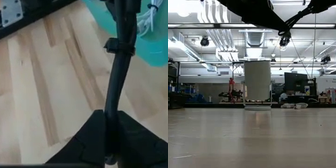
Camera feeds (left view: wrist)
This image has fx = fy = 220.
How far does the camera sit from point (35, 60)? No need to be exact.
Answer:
About 412 millimeters.
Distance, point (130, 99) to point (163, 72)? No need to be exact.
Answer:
About 63 millimeters.
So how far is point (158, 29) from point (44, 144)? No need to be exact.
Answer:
About 253 millimeters.
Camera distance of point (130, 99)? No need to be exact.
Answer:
About 307 millimeters.
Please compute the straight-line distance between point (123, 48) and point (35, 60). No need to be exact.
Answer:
About 331 millimeters.
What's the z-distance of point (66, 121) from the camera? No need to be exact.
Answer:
About 325 millimeters.
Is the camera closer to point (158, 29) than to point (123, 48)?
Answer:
No.
